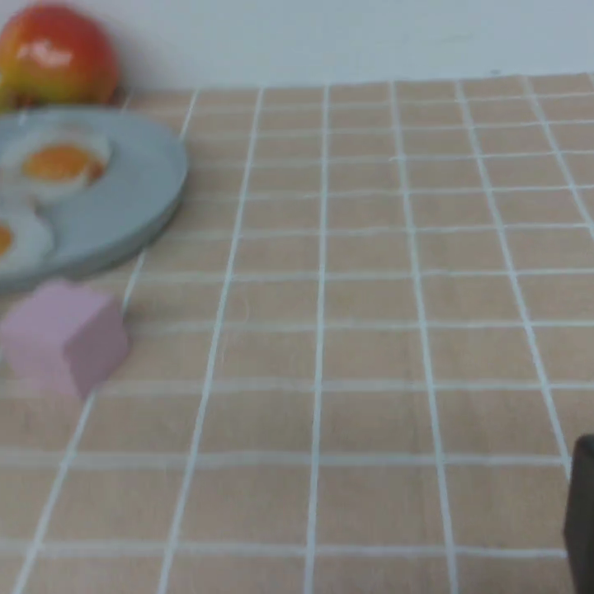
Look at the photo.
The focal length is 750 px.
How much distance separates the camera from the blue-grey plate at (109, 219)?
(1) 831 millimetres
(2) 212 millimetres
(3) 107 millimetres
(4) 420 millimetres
4
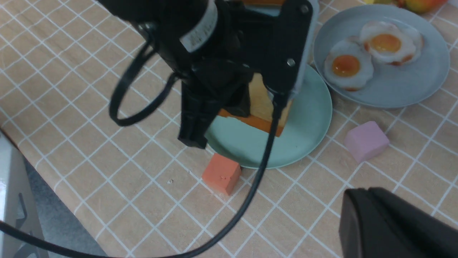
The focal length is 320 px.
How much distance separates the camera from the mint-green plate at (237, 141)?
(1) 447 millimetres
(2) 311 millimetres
1
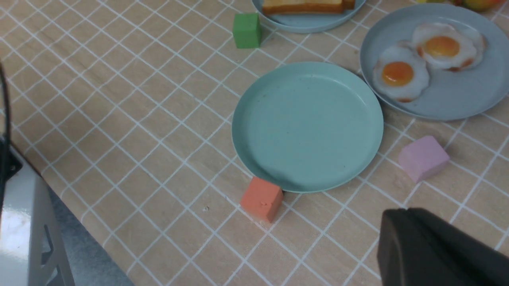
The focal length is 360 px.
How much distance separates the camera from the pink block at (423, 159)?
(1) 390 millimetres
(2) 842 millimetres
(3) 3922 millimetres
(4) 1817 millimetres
1
